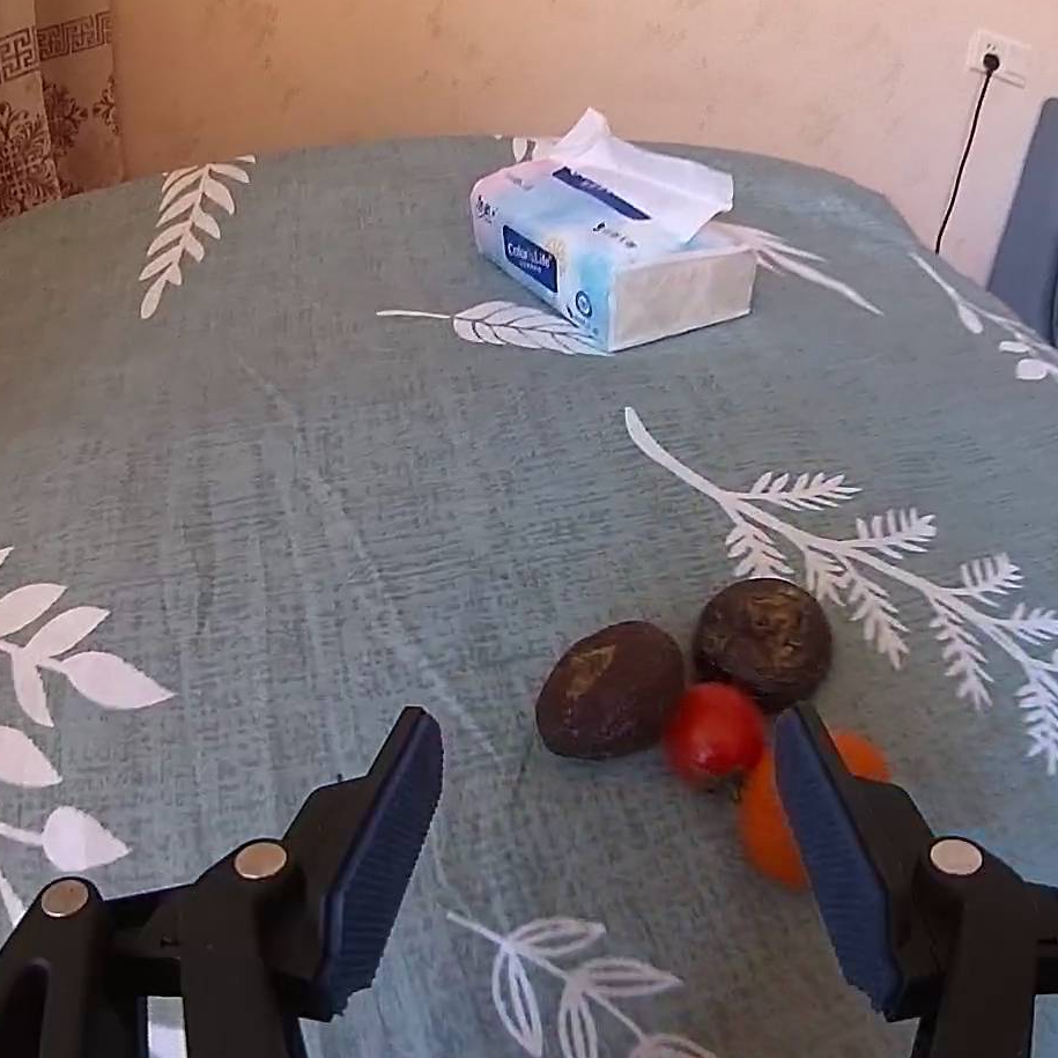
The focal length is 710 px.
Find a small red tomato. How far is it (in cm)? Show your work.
Pixel: (712, 733)
Opposite edges: (696, 783), (738, 691)
Size in the image = sqrt((738 - 696)**2 + (783 - 691)**2) = 101 px
True size ~ 2.6 cm
Distance = focal length * true size / size in the image = 710 * 2.6 / 101 = 18.3 cm
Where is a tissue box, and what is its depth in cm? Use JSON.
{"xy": [608, 258], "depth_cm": 28.2}
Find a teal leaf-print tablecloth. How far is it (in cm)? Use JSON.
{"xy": [211, 491], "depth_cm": 22.4}
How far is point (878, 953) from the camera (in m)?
0.067
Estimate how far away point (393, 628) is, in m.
0.201
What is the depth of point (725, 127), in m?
1.043
